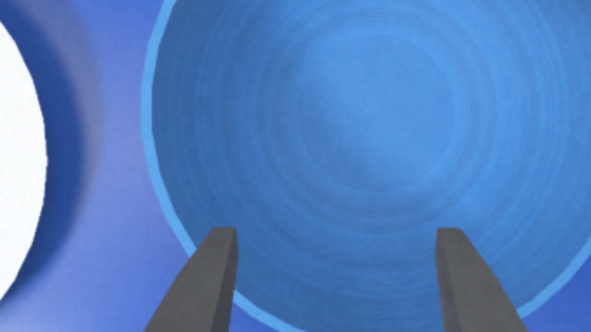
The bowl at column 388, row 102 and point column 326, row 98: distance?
2.3 cm

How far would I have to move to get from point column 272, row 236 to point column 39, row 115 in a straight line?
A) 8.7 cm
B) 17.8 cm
A)

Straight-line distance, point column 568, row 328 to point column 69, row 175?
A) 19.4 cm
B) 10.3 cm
A)

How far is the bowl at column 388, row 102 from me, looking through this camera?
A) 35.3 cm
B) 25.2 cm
B)

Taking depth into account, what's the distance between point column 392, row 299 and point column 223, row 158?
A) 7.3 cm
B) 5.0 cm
A)

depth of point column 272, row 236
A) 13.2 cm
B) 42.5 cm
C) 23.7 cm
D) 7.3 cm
C)

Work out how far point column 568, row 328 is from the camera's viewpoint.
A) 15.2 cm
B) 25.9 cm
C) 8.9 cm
B)

